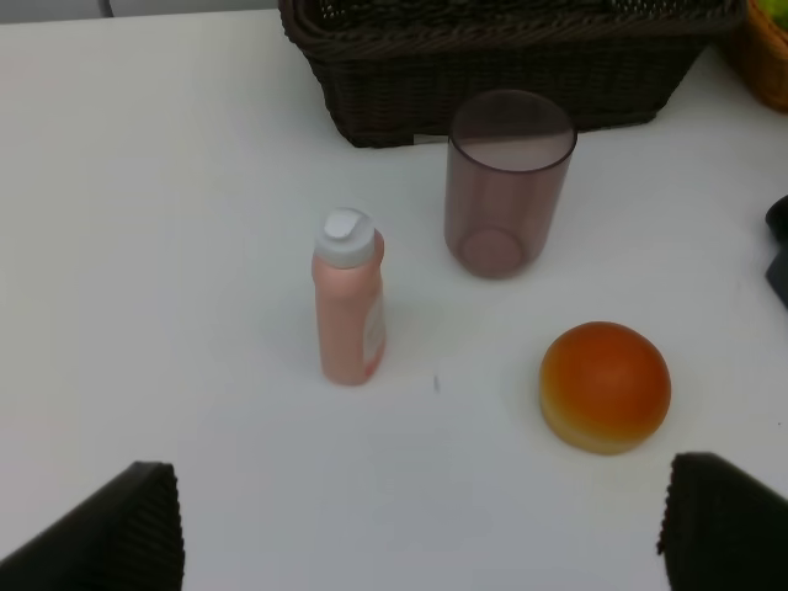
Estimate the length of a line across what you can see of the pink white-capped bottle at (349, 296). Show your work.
Actual span ~ 3.3 cm
Edge pixels: (315, 298), (381, 296)
Span in pixels = sqrt((381 - 315)**2 + (298 - 296)**2) = 66 px
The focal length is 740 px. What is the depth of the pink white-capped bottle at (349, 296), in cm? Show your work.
Distance from the camera = focal length * actual span / span in pixels = 740 * 3.3 / 66 = 37.0 cm
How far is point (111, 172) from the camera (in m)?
0.51
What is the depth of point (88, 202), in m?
0.49
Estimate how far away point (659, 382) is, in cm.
37.5
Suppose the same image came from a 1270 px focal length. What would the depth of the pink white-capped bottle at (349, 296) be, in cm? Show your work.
Distance from the camera = focal length * actual span / span in pixels = 1270 * 3.3 / 66 = 63.5 cm
